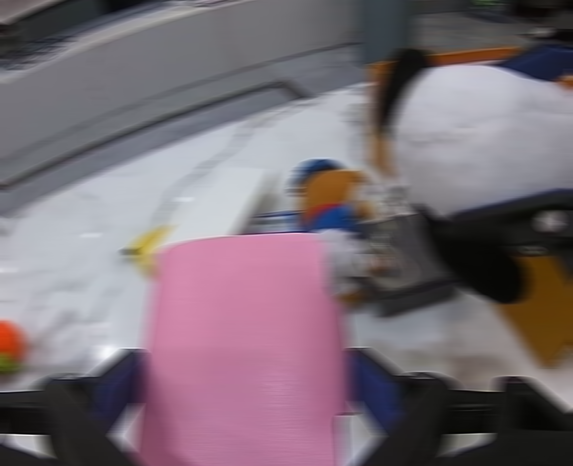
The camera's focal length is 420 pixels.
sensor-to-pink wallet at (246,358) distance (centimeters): 12.6
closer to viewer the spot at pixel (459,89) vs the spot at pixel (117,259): spot at pixel (459,89)
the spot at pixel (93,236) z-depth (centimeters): 40.1
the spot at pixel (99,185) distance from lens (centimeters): 46.5
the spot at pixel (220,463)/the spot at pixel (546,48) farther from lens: spot at pixel (546,48)
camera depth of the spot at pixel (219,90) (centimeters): 152.3
